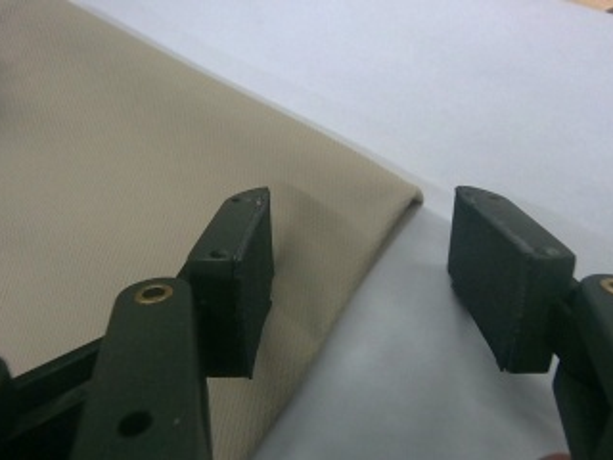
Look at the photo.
(1) I want to know how far the cloth @ (100, 173) is from the camera. Tell me briefly.
Solution: Relative to the camera, the cloth @ (100, 173) sits at a depth of 127 mm.
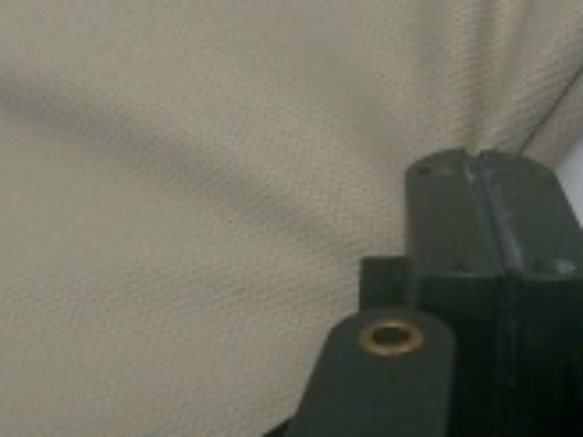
(2) I want to know how far the spot at (488, 51) is from the camera. Tell me briefly.
Solution: Relative to the camera, the spot at (488, 51) sits at a depth of 110 mm.
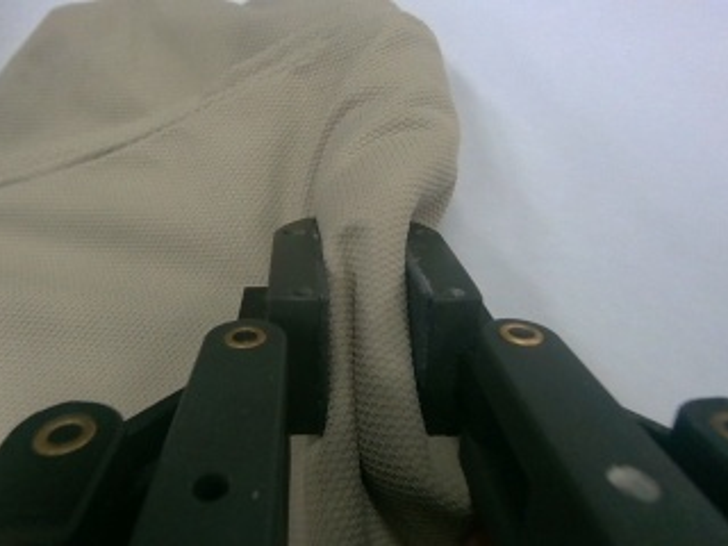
(3) I want to know how far the cloth @ (64, 283) is from the camera. Tell me briefly.
Solution: Relative to the camera, the cloth @ (64, 283) sits at a depth of 121 mm.
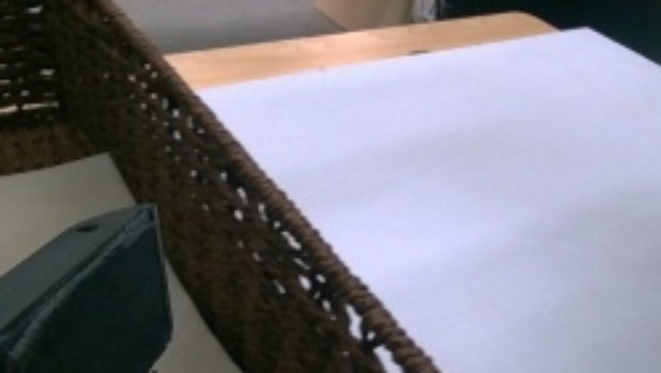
(4) I want to know how far the wall @ (267, 254) is from the camera. Tell me briefly.
Solution: Relative to the camera, the wall @ (267, 254) sits at a depth of 185 mm.
